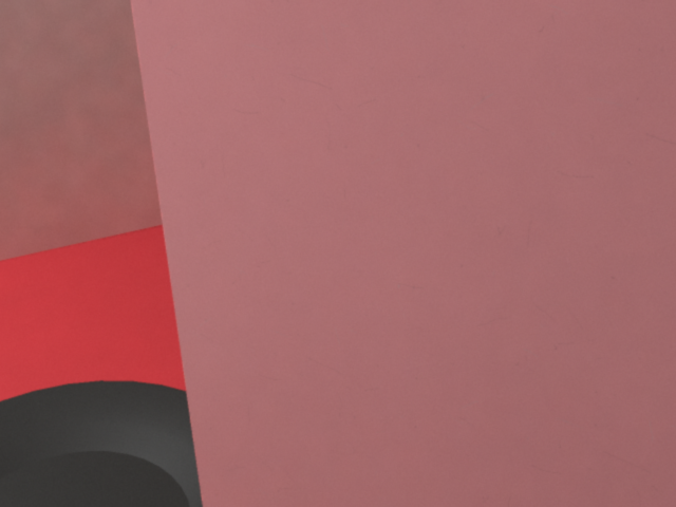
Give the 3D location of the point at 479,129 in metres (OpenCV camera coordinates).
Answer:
(0.037, -0.033, 0.261)

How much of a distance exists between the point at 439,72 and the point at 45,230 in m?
0.689

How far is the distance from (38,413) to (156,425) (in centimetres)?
8.4

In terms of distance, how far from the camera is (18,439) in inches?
25.83

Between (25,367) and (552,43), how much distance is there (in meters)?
0.595

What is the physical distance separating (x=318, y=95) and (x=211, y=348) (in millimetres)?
117

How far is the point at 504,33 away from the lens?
0.804ft

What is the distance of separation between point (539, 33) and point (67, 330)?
2.014 feet

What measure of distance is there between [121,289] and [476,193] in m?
0.604

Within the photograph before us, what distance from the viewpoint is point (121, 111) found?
86.0 centimetres

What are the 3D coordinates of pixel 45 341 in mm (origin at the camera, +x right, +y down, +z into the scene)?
(-229, 69, 770)

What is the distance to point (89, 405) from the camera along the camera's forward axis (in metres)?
0.678

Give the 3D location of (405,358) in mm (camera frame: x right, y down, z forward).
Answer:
(21, 33, 313)

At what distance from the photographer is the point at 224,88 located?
0.298m

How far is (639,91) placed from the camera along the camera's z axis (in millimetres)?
235

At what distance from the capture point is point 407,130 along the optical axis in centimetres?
27.3

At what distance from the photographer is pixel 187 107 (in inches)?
12.15

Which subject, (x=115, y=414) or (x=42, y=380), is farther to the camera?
(x=42, y=380)

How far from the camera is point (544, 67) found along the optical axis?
244mm
